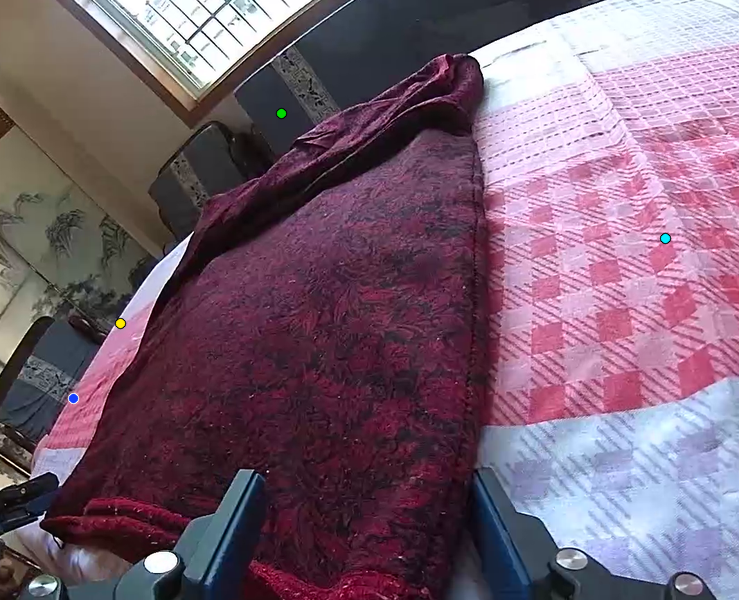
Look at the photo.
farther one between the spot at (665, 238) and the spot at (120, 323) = the spot at (120, 323)
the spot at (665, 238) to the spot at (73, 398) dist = 90.3 cm
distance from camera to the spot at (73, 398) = 66.9 cm
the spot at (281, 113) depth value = 151.0 cm
